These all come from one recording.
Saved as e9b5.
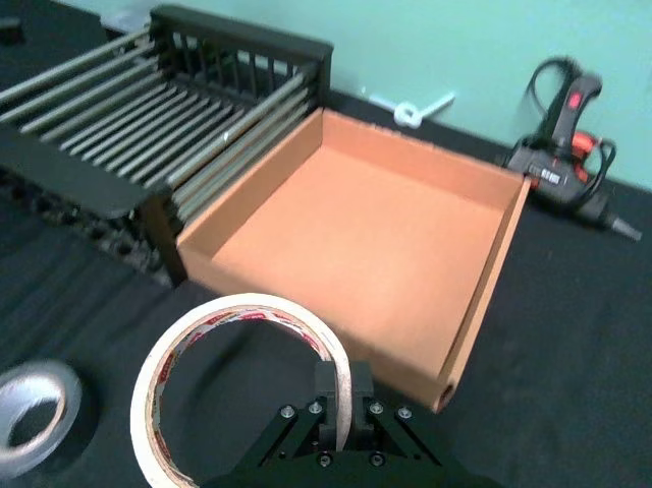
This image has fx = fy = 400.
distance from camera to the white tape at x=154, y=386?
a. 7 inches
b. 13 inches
a. 7 inches
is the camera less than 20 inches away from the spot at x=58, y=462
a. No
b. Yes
b. Yes
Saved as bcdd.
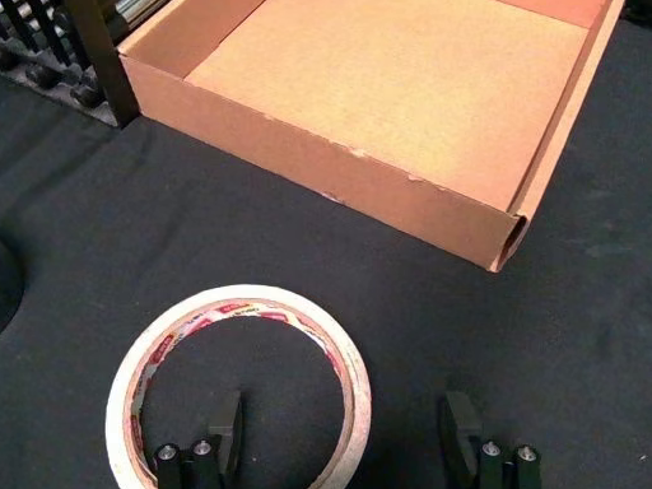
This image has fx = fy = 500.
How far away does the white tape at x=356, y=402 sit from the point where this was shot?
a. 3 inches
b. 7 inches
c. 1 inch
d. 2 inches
b. 7 inches
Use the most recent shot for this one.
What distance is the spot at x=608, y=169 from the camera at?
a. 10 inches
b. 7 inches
a. 10 inches
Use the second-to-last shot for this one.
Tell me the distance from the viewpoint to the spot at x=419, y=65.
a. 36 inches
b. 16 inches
b. 16 inches
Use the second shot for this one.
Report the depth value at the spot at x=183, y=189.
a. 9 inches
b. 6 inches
a. 9 inches
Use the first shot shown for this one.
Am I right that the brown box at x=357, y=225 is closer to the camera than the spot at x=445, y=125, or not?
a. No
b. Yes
b. Yes
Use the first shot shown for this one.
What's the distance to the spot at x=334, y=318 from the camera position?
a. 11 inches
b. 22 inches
a. 11 inches
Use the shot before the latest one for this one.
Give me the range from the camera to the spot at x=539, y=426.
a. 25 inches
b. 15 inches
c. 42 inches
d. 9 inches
d. 9 inches
